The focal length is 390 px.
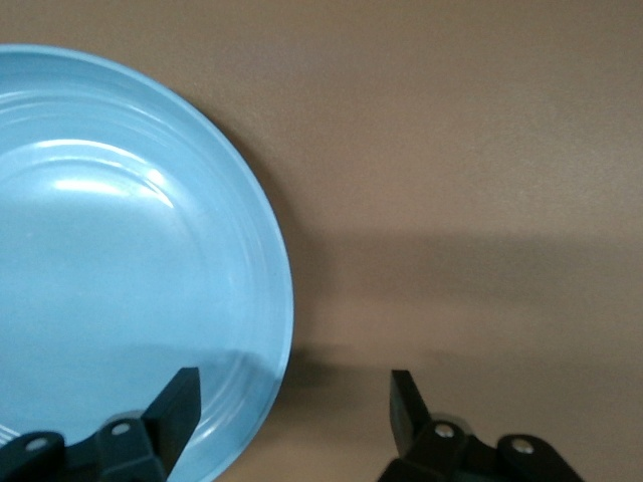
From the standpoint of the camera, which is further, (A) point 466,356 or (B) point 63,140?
(A) point 466,356

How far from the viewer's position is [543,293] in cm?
18.0

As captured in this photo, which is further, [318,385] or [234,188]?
[318,385]

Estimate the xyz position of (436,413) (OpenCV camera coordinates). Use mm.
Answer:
(54, 82, 186)

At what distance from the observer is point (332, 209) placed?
17.5 centimetres

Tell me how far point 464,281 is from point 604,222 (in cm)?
7.0

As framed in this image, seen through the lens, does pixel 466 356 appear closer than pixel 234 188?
No

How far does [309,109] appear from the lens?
170 millimetres

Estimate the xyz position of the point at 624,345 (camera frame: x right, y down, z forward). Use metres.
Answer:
(0.143, 0.049, 0.184)

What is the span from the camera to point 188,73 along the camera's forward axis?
0.168 m

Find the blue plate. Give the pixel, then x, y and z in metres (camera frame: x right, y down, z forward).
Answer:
(120, 272), at (-0.089, 0.013, 0.169)

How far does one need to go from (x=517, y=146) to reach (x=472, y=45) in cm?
4.8

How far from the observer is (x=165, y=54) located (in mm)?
167

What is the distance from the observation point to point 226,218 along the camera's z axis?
164 millimetres

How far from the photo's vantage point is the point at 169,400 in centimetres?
12.6

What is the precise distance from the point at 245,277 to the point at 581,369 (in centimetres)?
16.4

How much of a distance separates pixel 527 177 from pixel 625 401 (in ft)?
0.393

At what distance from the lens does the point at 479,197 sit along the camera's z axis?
0.175 meters
